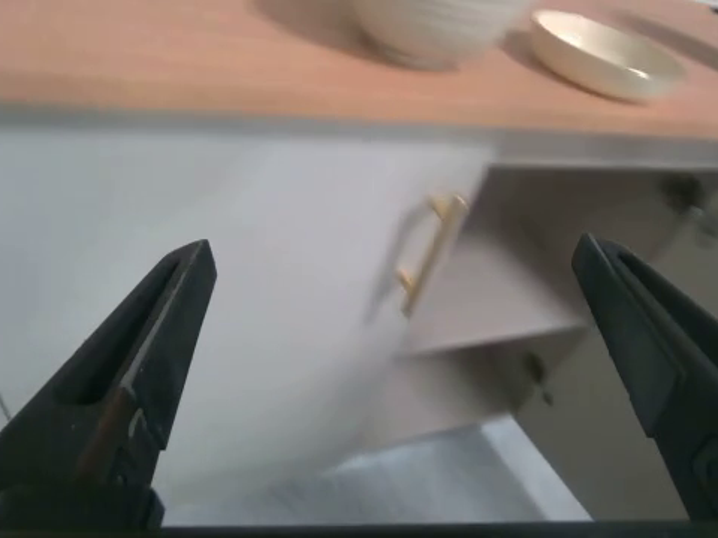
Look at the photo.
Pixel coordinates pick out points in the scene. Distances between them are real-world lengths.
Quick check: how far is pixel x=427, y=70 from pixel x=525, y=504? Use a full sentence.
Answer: The distance separating pixel x=427, y=70 and pixel x=525, y=504 is roughly 92.8 cm.
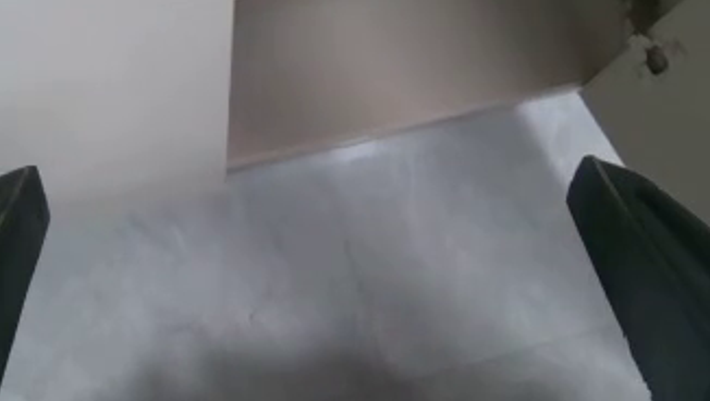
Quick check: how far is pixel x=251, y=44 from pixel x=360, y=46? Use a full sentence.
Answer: The distance separating pixel x=251, y=44 and pixel x=360, y=46 is roughly 11.0 cm.
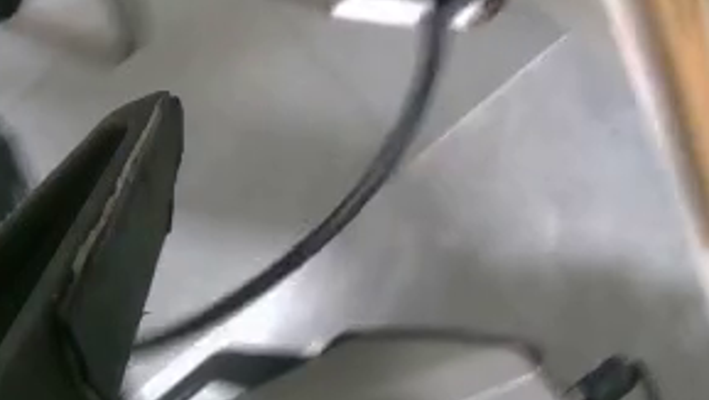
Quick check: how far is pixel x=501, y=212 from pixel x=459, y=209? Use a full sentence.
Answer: The distance separating pixel x=501, y=212 and pixel x=459, y=209 is roughly 5.3 cm.
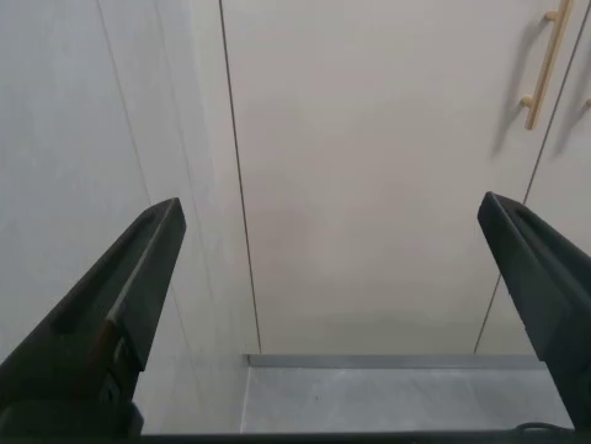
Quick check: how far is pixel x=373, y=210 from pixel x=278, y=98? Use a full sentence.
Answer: The distance separating pixel x=373, y=210 and pixel x=278, y=98 is roughly 22.5 cm.
